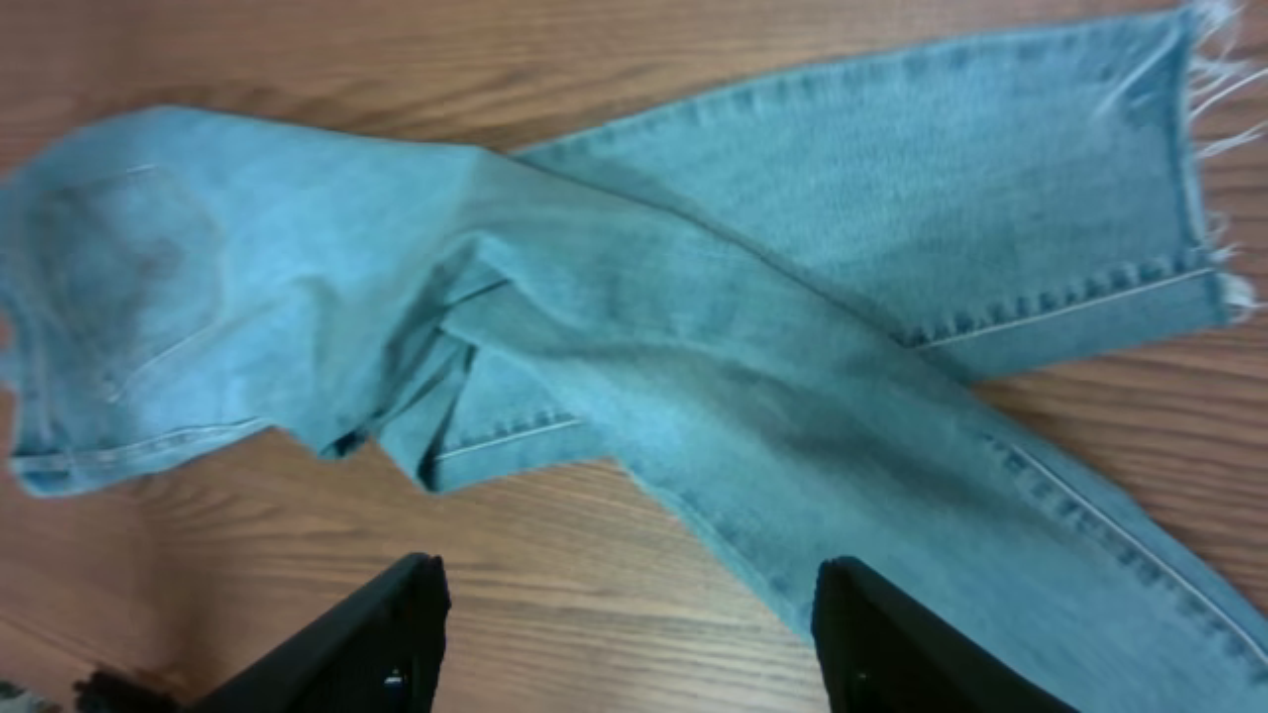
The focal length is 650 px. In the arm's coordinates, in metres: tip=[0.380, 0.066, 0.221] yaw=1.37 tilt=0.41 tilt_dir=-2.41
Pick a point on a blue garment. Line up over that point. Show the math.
Blue garment: at (706, 294)
Spot straight below the gripper: (792, 343)
Gap right in the image ~ -0.042 m
Gap up in the image ~ 0.022 m
Image right, in the arm's axes = (cos(yaw), sin(yaw)) = (cos(1.37), sin(1.37)) = (0.199, 0.980)
Image up, in the arm's axes = (-sin(yaw), cos(yaw)) = (-0.980, 0.199)
Move = gap right * image right + gap up * image up = -0.042 * (0.199, 0.980) + 0.022 * (-0.980, 0.199) = (-0.030, -0.037) m
New position = tip + move = (0.380, 0.066) + (-0.030, -0.037) = (0.350, 0.029) m
Length of the move = sqrt((-0.030)**2 + (-0.037)**2) = 0.048 m
Lined up already (within 0.02 m)? 0.048 >= 0.02, so no
